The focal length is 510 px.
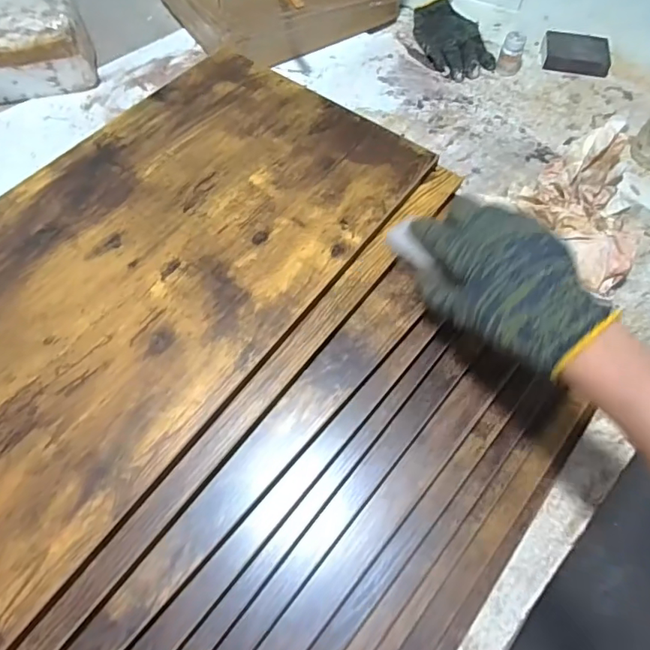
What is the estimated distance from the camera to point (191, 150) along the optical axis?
45.8 cm

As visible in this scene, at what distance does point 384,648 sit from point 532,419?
20.8 centimetres

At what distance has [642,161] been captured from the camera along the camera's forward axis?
0.66 metres

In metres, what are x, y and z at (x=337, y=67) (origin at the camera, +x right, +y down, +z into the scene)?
(0.019, -0.396, 0.732)

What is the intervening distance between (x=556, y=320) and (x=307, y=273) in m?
0.18

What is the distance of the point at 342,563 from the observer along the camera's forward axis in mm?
382

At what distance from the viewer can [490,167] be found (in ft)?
2.11

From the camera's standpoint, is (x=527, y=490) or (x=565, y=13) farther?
(x=565, y=13)

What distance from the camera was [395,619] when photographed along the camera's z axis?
39.1 cm

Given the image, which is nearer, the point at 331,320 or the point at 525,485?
the point at 331,320

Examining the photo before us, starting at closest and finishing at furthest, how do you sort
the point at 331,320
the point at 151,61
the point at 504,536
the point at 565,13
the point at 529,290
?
the point at 529,290 → the point at 331,320 → the point at 504,536 → the point at 151,61 → the point at 565,13

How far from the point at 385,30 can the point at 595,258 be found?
0.54 meters

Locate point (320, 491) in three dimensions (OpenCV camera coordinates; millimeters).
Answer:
(-2, 115, 382)

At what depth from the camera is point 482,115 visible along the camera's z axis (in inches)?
26.99

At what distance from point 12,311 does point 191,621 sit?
0.808ft

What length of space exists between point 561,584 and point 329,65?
1252mm

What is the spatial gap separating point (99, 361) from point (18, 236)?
0.14m

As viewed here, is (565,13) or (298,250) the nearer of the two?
(298,250)

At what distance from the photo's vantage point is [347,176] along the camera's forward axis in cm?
44.2

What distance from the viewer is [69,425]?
349 mm

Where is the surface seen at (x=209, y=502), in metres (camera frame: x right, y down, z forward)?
(-0.073, 0.111, 0.349)

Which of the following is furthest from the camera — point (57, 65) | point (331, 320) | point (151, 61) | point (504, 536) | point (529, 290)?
point (151, 61)

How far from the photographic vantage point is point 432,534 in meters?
0.41
